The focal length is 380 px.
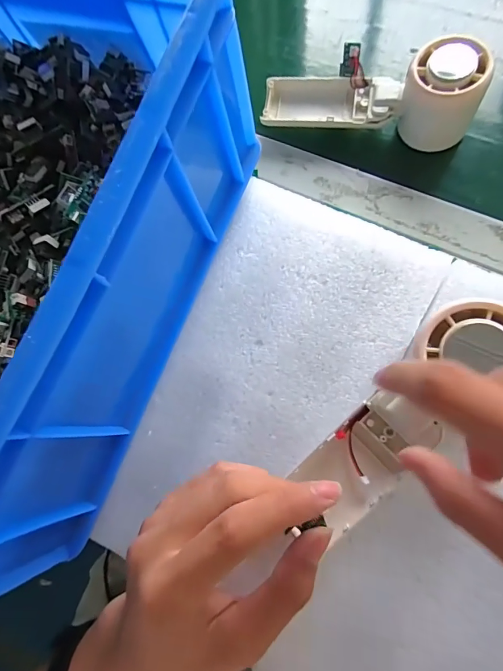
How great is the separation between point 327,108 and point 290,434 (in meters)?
0.272

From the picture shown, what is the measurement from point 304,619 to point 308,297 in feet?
0.635

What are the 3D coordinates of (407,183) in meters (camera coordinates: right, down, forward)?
(0.127, -0.124, 0.316)

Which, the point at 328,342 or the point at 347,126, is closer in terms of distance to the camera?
the point at 328,342

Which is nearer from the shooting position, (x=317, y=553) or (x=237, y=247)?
(x=317, y=553)

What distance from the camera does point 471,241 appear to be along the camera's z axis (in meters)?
0.289

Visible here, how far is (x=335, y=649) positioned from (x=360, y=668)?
1.5cm

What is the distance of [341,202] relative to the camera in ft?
1.021

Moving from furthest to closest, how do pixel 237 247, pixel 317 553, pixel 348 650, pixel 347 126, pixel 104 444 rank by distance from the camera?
pixel 347 126
pixel 237 247
pixel 104 444
pixel 348 650
pixel 317 553

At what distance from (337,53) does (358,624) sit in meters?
1.043

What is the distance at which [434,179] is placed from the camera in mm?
314

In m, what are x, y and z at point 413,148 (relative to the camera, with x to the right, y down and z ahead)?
(0.135, -0.155, 0.324)

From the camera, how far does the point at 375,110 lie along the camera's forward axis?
30.4 cm

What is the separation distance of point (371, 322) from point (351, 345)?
20mm

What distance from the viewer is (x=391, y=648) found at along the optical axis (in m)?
0.207

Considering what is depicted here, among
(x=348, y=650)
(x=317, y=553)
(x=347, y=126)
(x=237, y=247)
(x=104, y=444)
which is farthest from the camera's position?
(x=347, y=126)

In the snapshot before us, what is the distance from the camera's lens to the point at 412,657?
0.672 feet

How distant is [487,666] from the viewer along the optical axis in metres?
0.196

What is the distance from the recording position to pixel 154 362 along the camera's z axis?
26.0 cm

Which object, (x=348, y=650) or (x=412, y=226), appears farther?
(x=412, y=226)

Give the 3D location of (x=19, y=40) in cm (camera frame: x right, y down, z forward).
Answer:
(-17.0, -21.6, 28.2)

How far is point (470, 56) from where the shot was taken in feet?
0.883

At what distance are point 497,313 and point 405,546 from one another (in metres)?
0.136
